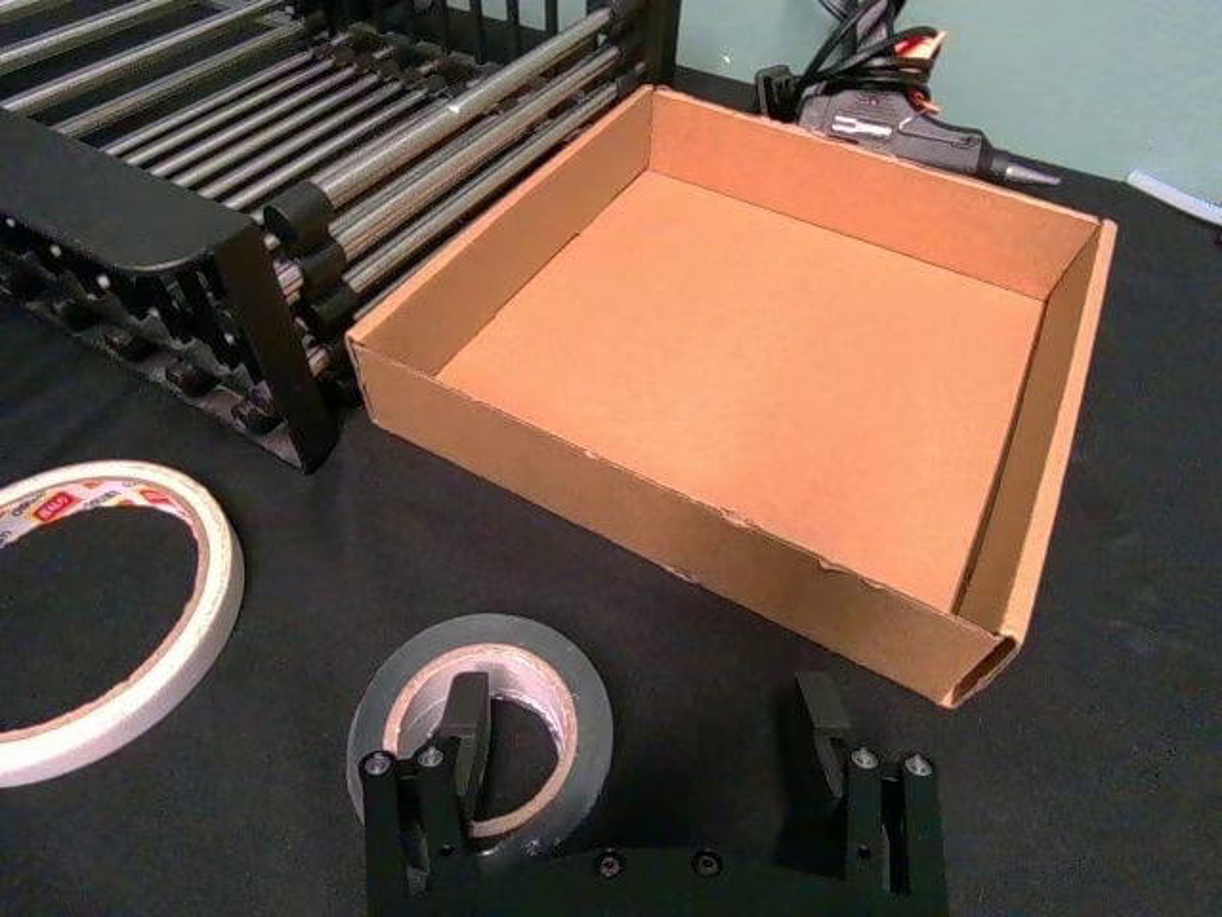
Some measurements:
Prompt: Any idea how wide the brown box is?
Response: 20.3 cm

Prompt: Which is closest to the camera between the silver tape at (573, 696) and the brown box?
Response: the silver tape

Prompt: So how far away from us is the white tape at (212, 572) in this picture?
Response: 20.5 cm

